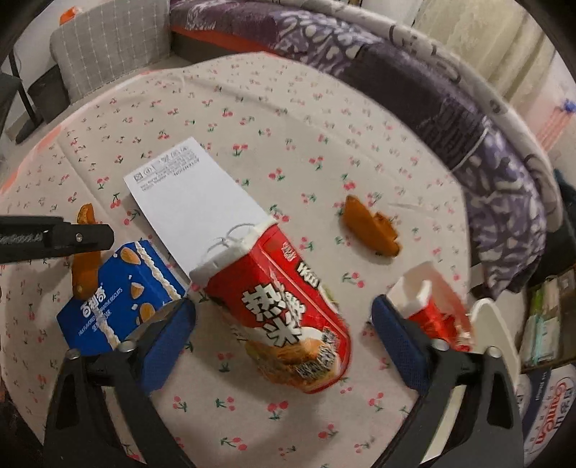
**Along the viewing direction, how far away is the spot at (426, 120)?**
277 millimetres

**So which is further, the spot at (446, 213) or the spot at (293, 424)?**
the spot at (446, 213)

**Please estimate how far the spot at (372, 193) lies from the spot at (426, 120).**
233 millimetres

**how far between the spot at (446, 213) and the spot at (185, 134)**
312 millimetres

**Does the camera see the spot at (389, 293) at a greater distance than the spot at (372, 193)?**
no

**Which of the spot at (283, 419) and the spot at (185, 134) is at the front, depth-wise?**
the spot at (283, 419)

